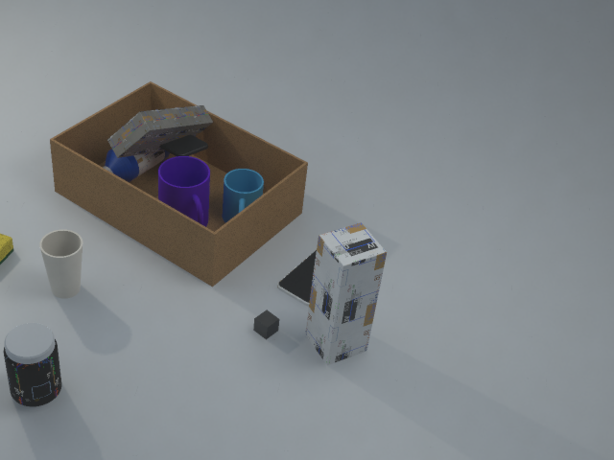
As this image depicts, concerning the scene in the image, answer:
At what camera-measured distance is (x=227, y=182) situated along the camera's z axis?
1748 mm

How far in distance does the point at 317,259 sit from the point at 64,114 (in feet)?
2.542

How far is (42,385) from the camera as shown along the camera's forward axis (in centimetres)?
139.2

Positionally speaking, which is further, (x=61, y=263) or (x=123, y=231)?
(x=123, y=231)

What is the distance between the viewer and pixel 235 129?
1796 millimetres

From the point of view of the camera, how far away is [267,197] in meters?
1.660

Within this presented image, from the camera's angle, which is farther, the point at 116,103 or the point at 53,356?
the point at 116,103

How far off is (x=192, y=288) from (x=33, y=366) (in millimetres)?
347

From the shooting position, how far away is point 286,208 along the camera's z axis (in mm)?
1744

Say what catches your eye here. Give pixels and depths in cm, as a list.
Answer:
- block (266,324): 155.0 cm

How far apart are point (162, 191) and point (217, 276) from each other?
18.1 centimetres

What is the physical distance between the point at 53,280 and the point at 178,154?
1.098ft

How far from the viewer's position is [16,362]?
4.463 ft

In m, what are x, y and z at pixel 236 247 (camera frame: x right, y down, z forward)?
(-0.121, 0.030, 1.650)

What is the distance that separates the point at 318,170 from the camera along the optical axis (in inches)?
75.36

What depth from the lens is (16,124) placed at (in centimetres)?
193.4

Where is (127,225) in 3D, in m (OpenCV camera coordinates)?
(-0.318, -0.008, 1.704)

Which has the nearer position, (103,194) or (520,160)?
(103,194)
